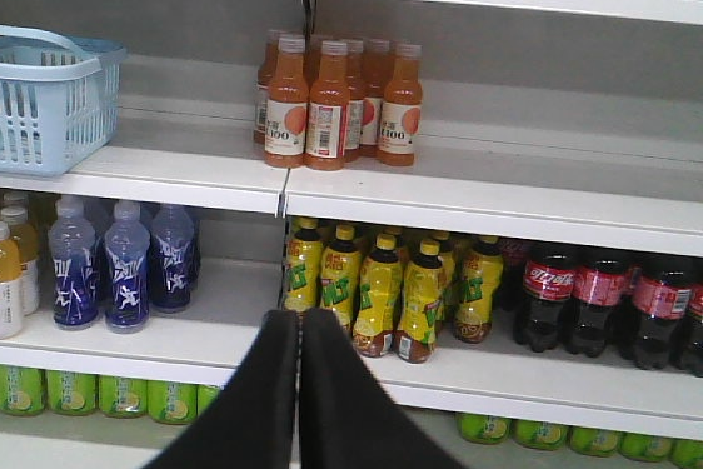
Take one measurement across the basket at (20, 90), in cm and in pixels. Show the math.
Real span ≈ 19.5 cm
Endpoints: (12, 171), (28, 27)
Span in pixels = sqrt((28 - 12)^2 + (171 - 27)^2) = 145 px
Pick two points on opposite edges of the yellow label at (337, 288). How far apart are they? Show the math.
Real span ≈ 5.4 cm
Endpoints: (322, 286), (354, 291)
Span in pixels = sqrt((354 - 322)^2 + (291 - 286)^2) = 32 px
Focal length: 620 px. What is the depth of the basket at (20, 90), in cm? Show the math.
Depth = focal length * real span / span in pixels = 620 * 19.5 / 145 = 83.4 cm
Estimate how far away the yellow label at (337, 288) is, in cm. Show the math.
Depth = focal length * real span / span in pixels = 620 * 5.4 / 32 = 104.6 cm
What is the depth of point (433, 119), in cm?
117.8
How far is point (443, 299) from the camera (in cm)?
102.8
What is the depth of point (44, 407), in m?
1.229
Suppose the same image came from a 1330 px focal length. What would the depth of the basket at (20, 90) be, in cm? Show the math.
Depth = focal length * real span / span in pixels = 1330 * 19.5 / 145 = 178.9 cm
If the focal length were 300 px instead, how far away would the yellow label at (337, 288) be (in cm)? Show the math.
Depth = focal length * real span / span in pixels = 300 * 5.4 / 32 = 50.6 cm
